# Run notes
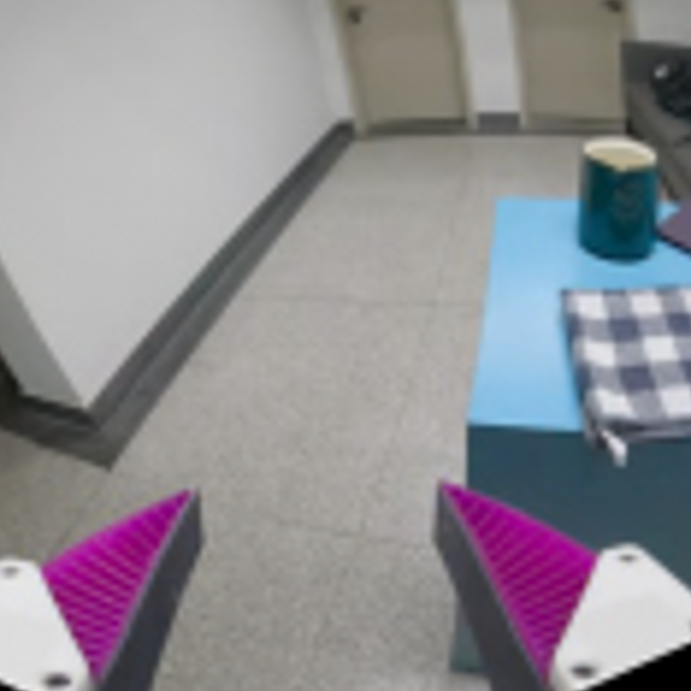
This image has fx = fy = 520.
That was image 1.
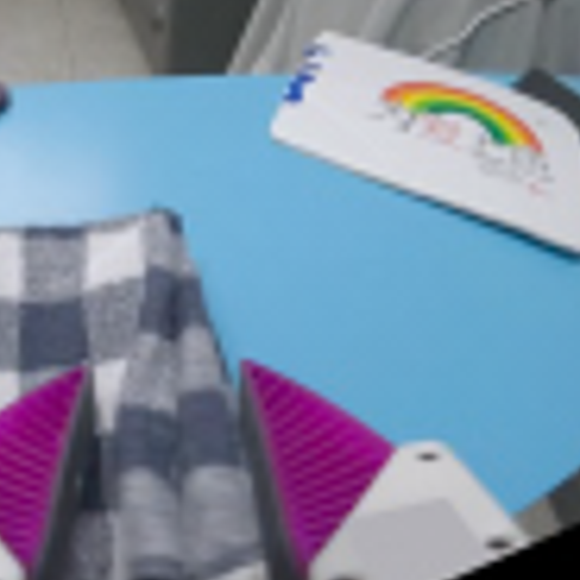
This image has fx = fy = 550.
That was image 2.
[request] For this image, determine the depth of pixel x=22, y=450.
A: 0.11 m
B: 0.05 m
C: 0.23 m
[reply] A: 0.11 m
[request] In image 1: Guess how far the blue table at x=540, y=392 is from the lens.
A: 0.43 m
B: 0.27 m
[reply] A: 0.43 m
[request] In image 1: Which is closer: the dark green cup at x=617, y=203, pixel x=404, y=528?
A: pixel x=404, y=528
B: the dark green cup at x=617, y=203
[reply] B: the dark green cup at x=617, y=203
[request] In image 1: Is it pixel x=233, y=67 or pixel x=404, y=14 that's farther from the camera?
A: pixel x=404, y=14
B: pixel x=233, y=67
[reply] A: pixel x=404, y=14
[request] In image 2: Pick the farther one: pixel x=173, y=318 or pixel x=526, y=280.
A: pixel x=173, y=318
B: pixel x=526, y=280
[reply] B: pixel x=526, y=280
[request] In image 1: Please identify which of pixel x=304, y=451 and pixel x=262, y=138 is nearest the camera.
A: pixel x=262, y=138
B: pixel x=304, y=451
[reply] B: pixel x=304, y=451
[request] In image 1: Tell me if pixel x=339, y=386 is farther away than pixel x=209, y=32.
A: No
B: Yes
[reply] A: No
